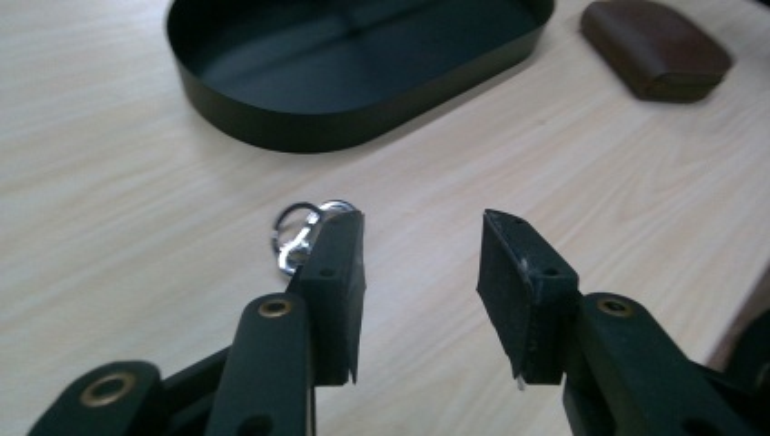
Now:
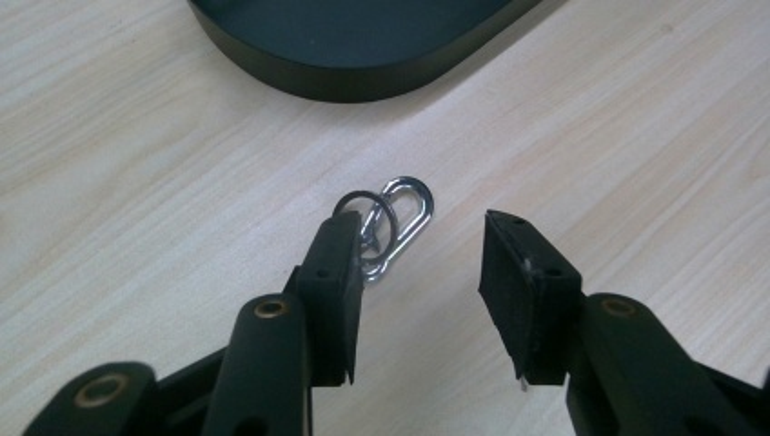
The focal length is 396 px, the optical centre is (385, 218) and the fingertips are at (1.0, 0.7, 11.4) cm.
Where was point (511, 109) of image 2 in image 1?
[427, 164]
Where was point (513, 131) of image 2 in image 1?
[429, 178]
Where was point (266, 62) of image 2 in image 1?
[235, 112]
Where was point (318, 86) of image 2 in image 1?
[275, 134]
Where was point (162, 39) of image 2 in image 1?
[154, 105]
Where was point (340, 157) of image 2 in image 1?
[286, 189]
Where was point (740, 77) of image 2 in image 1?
[599, 154]
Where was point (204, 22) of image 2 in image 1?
[190, 88]
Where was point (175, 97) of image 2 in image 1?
[155, 141]
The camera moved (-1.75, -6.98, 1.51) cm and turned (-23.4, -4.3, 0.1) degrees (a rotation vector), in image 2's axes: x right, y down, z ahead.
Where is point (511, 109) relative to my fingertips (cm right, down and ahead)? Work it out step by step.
In image 1: (427, 164)
Lens distortion: small
With the camera's turn undone = (427, 164) rotated by (23.4, 4.3, -0.1) degrees = (467, -24)
Parallax in y = -24 - 109 = -133 px
Pixels from centre = -24 - 218 = -242 px
Depth = (focal length * move down - pixels from centre * move ahead) / parallax = (396 * (-6.98) - (-242) * 1.51) / (-133) = (-2764.08 - (-365.42)) / (-133) = -2398.66 / (-133) = 18.0 cm
Right of the camera = (x - centre x) * depth / focal length = (511 - 385) * 18.0 / 396 = 5.7 cm
Down from the camera = (y - centre y) * depth / focal length = (109 - 218) * 18.0 / 396 = -5.0 cm
Offset = (right, down, depth) - fingertips = (5.7, -5.0, 18.0) - (1.0, 0.7, 11.4) = (4.7, -5.7, 6.6) cm
Would the fingertips close on that exact spot? no
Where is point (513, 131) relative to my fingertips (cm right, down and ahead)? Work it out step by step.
In image 1: (429, 178)
Lens distortion: small
With the camera's turn undone = (429, 178) rotated by (23.4, 4.3, -0.1) degrees = (468, -5)
Parallax in y = -5 - 131 = -136 px
Pixels from centre = -5 - 218 = -223 px
Depth = (focal length * move down - pixels from centre * move ahead) / parallax = (396 * (-6.98) - (-223) * 1.51) / (-136) = (-2764.08 - (-336.73)) / (-136) = -2427.35 / (-136) = 17.8 cm
Right of the camera = (x - centre x) * depth / focal length = (513 - 385) * 17.8 / 396 = 5.8 cm
Down from the camera = (y - centre y) * depth / focal length = (131 - 218) * 17.8 / 396 = -3.9 cm
Offset = (right, down, depth) - fingertips = (5.8, -3.9, 17.8) - (1.0, 0.7, 11.4) = (4.8, -4.6, 6.4) cm
Would the fingertips close on that exact spot? no
